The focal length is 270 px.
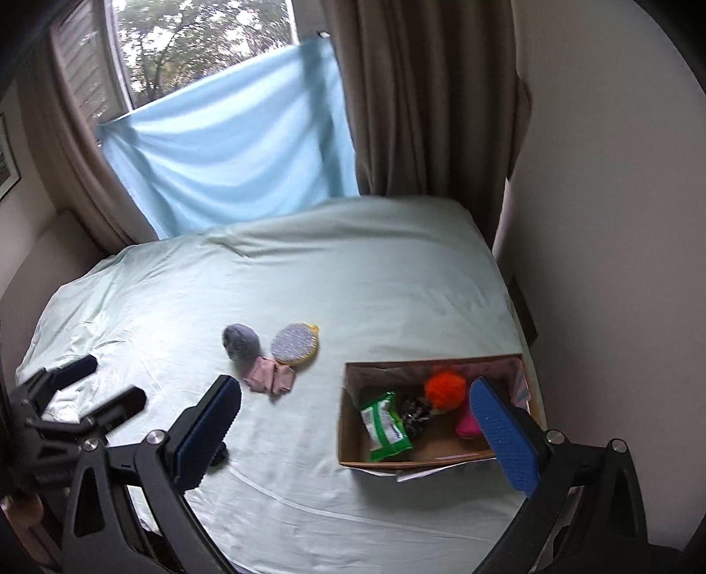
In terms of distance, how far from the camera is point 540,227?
1.846 feet

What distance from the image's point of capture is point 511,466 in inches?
2.66

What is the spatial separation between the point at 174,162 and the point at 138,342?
2.472 feet

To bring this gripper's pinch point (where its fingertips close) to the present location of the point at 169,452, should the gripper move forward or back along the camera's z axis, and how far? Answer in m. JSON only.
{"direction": "back", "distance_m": 0.071}

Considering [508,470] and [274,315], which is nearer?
[508,470]

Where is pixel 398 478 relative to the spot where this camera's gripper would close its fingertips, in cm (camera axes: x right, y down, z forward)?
(5.9, 19.6, 16.5)

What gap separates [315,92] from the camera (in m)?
0.707

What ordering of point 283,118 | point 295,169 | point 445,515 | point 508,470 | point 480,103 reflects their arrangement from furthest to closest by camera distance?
point 295,169 → point 283,118 → point 480,103 → point 445,515 → point 508,470

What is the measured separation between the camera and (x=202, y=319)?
625mm

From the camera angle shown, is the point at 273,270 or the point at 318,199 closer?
the point at 273,270

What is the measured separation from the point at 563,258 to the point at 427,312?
0.361 metres

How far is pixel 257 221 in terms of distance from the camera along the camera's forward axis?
0.791 metres

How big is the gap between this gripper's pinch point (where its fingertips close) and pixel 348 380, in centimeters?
27.7

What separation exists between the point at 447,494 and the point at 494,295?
40.8 cm

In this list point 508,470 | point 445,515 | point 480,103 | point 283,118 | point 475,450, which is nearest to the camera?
point 508,470

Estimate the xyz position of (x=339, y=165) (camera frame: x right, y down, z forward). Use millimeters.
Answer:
(-48, -505, 928)

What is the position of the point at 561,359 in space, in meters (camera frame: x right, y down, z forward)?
(0.500, 0.142, 0.493)

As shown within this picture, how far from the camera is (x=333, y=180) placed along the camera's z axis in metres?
0.972

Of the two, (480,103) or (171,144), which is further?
(171,144)

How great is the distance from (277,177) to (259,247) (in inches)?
15.17

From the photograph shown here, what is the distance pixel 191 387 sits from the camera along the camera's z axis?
0.502m

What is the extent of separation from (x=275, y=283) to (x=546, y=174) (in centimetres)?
74.2

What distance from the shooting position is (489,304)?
51.8 cm

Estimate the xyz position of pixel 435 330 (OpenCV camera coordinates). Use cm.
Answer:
(16.2, 5.8, 50.9)

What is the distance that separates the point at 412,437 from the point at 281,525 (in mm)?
264

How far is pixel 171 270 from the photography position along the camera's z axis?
0.782 meters

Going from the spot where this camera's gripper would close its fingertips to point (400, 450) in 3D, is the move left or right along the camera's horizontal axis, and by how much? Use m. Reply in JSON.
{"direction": "right", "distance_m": 0.067}
